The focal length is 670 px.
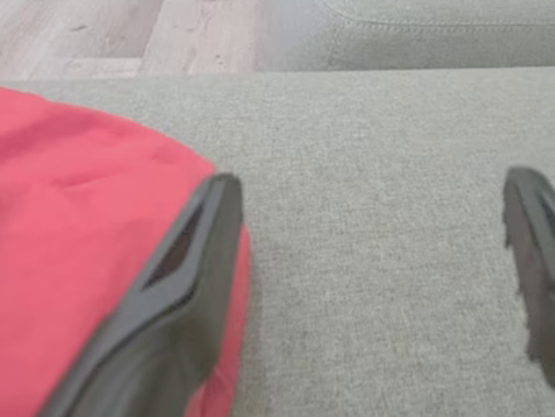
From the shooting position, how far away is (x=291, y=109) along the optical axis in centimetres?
39.1

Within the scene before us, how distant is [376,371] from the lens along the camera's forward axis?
23.4 cm

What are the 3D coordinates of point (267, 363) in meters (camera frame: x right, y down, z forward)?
(-0.003, 0.053, 0.239)

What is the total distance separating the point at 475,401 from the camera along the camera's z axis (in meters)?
0.222

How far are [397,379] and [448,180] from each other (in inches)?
4.71

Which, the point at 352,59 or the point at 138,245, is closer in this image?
the point at 138,245

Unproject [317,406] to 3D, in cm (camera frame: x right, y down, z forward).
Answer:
(1.4, 6.4, 22.5)

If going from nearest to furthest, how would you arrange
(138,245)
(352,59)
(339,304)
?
(138,245) < (339,304) < (352,59)

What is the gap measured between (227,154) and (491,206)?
0.134 metres

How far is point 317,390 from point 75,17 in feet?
4.565

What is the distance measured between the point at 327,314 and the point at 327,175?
89 millimetres

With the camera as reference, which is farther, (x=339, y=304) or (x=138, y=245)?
(x=339, y=304)

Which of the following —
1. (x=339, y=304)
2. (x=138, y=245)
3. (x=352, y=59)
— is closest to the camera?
(x=138, y=245)

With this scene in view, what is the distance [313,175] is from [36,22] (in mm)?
1281

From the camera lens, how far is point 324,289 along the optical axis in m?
0.263

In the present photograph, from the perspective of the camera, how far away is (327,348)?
9.53 inches

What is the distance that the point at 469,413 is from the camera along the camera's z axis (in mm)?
220

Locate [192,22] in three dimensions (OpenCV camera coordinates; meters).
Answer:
(-0.180, -0.399, 1.428)

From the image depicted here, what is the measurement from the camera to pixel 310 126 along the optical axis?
0.369 m

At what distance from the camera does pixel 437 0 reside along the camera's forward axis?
62.2 cm

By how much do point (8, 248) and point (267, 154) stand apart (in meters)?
0.161

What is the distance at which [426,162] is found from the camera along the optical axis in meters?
0.331
